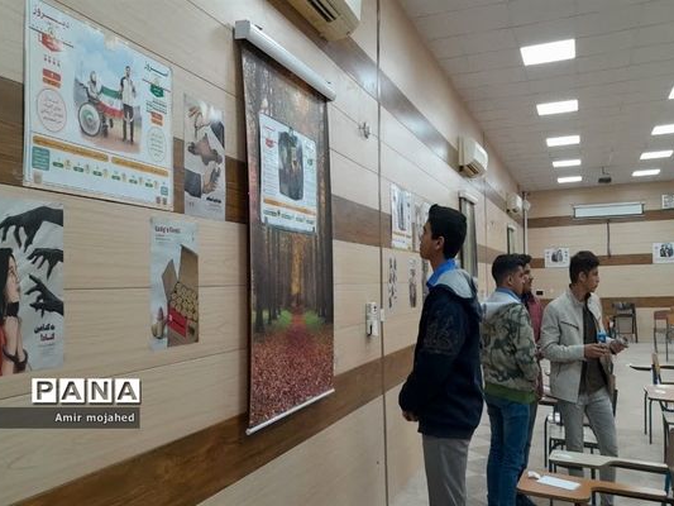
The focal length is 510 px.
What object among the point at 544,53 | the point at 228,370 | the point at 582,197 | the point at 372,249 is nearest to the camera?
the point at 228,370

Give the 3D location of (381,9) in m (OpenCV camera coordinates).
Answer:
(0.32, -1.75, 3.63)

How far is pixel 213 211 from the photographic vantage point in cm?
176

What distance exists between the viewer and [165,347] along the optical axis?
1.52 m

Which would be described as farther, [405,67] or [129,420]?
[405,67]

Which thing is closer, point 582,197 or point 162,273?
point 162,273

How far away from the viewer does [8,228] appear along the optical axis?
109 centimetres

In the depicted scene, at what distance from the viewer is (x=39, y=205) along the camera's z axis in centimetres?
116

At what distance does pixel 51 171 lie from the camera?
1.18 meters

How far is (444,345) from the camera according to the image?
81.9 inches

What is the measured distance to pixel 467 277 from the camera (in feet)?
7.40

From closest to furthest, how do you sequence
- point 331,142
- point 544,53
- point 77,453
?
point 77,453
point 331,142
point 544,53

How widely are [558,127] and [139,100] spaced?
7235 mm

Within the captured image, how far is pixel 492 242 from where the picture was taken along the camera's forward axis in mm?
8111

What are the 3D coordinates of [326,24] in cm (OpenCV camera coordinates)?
(-5, -117, 259)

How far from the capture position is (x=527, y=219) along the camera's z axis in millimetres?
13409

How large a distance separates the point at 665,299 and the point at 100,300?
1377 centimetres

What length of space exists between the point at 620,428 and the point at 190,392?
16.7ft

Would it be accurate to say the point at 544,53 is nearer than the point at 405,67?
No

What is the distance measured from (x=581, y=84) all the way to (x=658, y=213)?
8334mm

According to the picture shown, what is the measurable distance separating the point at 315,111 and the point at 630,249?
1244 centimetres

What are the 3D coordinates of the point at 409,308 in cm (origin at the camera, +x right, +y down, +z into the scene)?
(57, 43, 398)

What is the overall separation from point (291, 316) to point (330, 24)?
1.52 meters
